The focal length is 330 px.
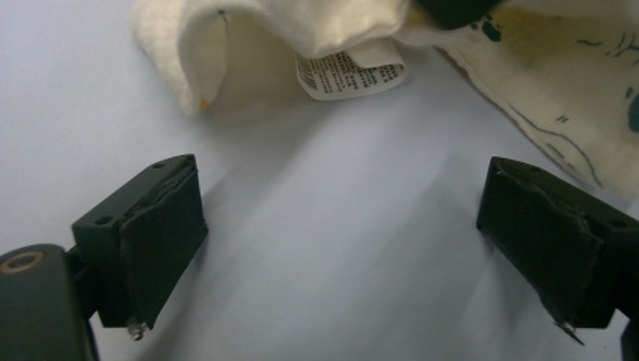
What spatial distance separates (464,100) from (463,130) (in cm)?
1.4

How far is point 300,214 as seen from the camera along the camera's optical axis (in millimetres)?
102

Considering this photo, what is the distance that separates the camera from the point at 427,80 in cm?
12.5

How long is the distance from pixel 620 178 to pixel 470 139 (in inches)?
1.77

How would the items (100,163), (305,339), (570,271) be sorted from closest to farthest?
(570,271), (305,339), (100,163)

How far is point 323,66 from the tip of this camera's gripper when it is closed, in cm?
4.7

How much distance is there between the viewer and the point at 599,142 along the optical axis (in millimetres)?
109

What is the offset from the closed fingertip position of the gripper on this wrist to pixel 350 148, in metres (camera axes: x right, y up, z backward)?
(0.001, 0.013, -0.001)

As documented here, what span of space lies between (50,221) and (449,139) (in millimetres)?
132

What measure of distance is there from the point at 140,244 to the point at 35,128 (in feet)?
0.29

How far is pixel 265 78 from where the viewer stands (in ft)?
0.41

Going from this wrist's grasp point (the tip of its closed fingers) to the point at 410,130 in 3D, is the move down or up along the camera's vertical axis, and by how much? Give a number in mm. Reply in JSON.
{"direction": "up", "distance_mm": 20}

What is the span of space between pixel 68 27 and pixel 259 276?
0.432 ft

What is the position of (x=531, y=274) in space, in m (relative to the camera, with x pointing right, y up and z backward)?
(0.046, -0.020, -0.071)

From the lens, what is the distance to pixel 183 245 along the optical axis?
0.254ft

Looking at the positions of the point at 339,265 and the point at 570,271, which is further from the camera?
the point at 339,265

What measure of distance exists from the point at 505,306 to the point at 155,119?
12.7 cm

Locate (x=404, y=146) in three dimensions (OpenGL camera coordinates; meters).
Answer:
(0.029, 0.012, -0.113)

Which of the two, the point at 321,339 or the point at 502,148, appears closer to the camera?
the point at 321,339

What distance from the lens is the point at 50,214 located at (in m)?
0.10

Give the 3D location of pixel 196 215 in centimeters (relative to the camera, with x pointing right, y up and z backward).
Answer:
(-3.2, -0.9, -8.4)

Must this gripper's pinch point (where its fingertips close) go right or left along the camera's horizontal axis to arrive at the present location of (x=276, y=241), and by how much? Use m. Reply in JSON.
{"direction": "left", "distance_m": 0.023}

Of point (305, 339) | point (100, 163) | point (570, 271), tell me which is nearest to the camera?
point (570, 271)

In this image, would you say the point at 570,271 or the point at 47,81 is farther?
the point at 47,81

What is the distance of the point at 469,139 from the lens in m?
0.12

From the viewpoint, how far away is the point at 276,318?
0.292 ft

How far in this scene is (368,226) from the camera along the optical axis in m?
0.10
